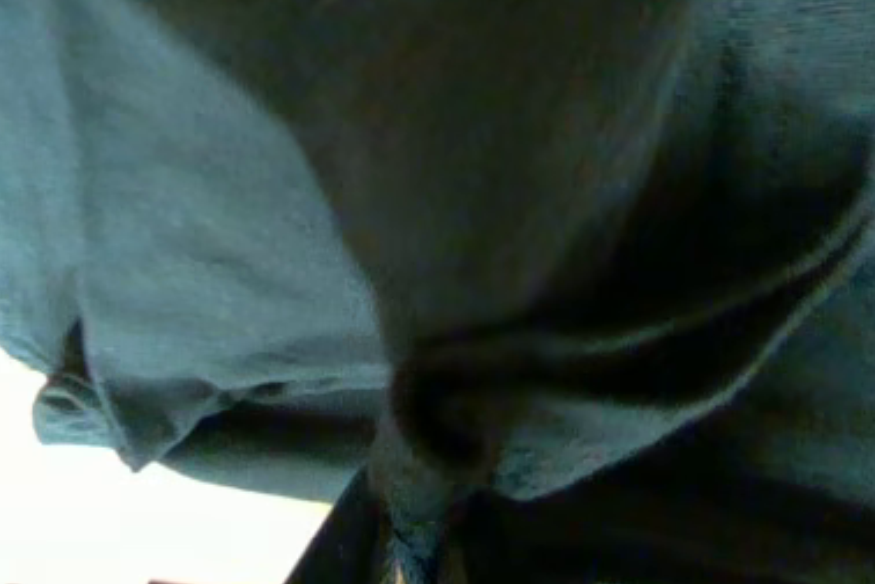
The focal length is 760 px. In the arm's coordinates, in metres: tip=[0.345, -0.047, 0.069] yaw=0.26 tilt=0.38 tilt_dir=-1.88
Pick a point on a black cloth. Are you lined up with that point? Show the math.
Black cloth: at (547, 59)
Spot straight below the gripper: (496, 153)
Gap right in the picture ~ 0.008 m
Gap up in the picture ~ 0.025 m
Picture right, in the arm's axes = (cos(yaw), sin(yaw)) = (cos(0.26), sin(0.26)) = (0.966, 0.257)
Picture up, in the arm's axes = (-sin(yaw), cos(yaw)) = (-0.257, 0.966)
Move = gap right * picture right + gap up * picture up = 0.008 * (0.966, 0.257) + 0.025 * (-0.257, 0.966) = (0.001, 0.026) m
New position = tip + move = (0.345, -0.047) + (0.001, 0.026) = (0.346, -0.021) m
Length of the move = sqrt(0.001**2 + 0.026**2) = 0.026 m
Lined up (within 0.02 m)? 0.026 >= 0.02, so no
